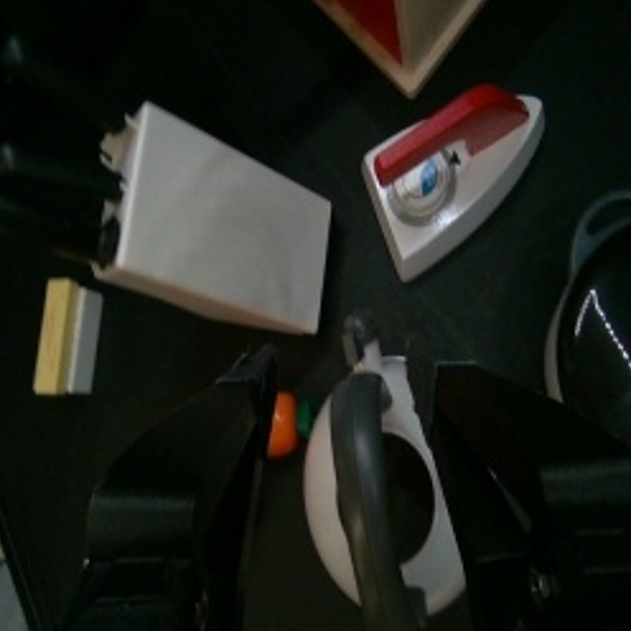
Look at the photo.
> what's the real distance the surface at [273, 581] to the surface at [428, 181]
I need it in mm. Roughly is fine. Leave out the unit.
237
> I'd like the distance from the camera to the surface at [428, 181]. I need it in mm. Roughly is fine. Leave out the unit.
264
> How far away does the surface at [54, 265] sit from the point where this was shot? I need it in mm. Roughly is fine. Leave out the unit.
406
